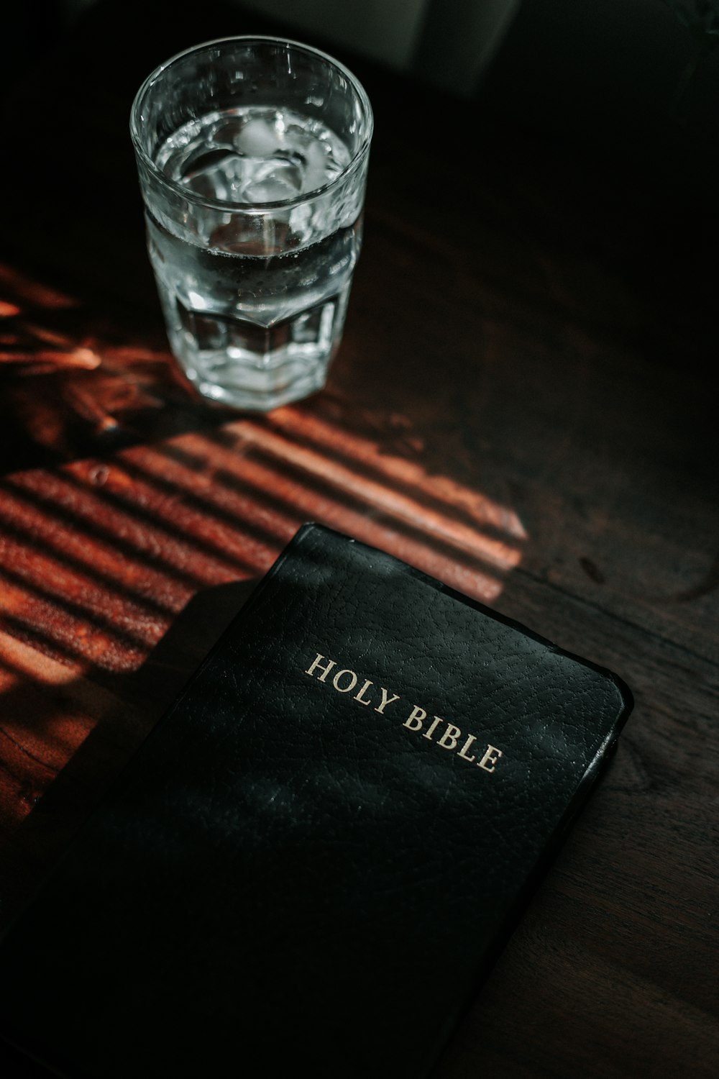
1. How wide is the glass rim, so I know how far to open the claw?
Around 8.0 cm across.
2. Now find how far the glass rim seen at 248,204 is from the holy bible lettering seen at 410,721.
Looks like 17.0 cm.
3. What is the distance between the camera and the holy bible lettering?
42.8 cm from the camera.
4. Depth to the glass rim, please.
Roughly 42.8 cm from the viewpoint.
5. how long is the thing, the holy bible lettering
Around 6.6 cm, longest side.
